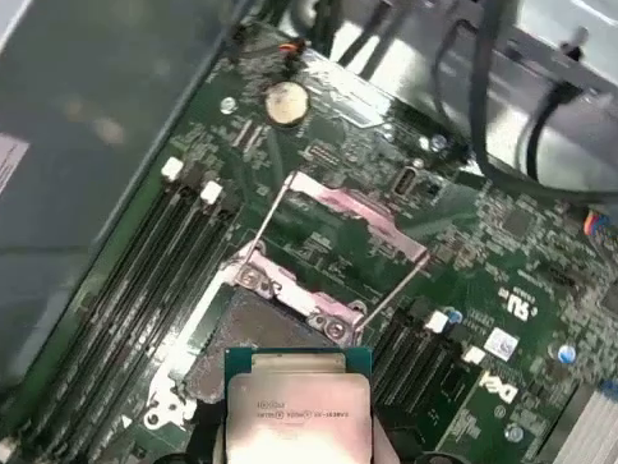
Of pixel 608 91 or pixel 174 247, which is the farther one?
pixel 174 247

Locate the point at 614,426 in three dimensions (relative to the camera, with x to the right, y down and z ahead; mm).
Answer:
(139, 88, 238)

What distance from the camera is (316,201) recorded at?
24.3 centimetres

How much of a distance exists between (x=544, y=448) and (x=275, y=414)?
163mm

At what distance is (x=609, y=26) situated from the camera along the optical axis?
166 millimetres

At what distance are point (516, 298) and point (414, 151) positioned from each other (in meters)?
0.085

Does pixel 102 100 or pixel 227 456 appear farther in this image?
pixel 102 100

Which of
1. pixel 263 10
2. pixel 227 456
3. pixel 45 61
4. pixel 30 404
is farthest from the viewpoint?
pixel 263 10

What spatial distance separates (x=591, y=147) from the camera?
10.41 inches

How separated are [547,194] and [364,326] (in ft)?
0.342

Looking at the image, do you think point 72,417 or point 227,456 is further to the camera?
point 72,417

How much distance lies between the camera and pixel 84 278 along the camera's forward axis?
23.8 cm

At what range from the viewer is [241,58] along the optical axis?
0.242 metres

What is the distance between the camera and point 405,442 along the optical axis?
121 mm

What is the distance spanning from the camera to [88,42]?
0.446ft

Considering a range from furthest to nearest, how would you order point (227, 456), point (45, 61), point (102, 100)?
point (102, 100) → point (227, 456) → point (45, 61)

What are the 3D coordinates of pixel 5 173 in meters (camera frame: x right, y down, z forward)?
(-0.084, -0.016, 0.133)

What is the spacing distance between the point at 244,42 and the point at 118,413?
7.39 inches

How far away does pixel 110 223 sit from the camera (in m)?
0.231

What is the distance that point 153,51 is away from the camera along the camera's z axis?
7.05 inches

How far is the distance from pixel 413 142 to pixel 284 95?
2.58 inches

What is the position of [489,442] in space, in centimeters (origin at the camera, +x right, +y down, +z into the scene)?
(8.5, 10.0, 24.5)

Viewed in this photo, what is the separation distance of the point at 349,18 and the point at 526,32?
0.119m
